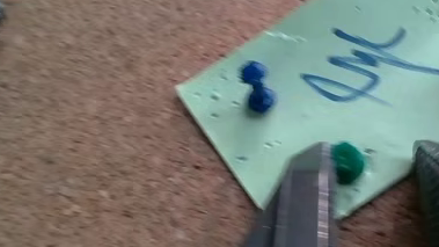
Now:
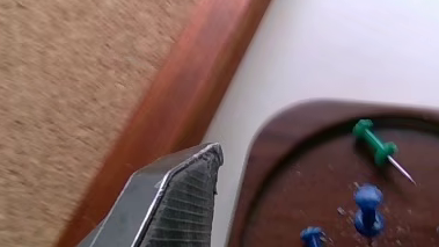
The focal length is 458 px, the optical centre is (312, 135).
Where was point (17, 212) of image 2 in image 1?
out of view
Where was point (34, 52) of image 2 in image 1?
out of view
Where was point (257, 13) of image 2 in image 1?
out of view
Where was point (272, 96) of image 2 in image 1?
out of view
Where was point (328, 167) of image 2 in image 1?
out of view
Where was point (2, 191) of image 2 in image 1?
out of view
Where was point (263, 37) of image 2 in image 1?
out of view
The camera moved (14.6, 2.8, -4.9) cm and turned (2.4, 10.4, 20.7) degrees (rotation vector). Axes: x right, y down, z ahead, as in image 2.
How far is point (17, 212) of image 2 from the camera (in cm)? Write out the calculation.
Same point in image 1: out of view, so can't triangulate
Depth ≈ 12.9 cm
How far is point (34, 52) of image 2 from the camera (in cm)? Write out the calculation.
Same point in image 1: out of view, so can't triangulate
Depth ≈ 15.9 cm
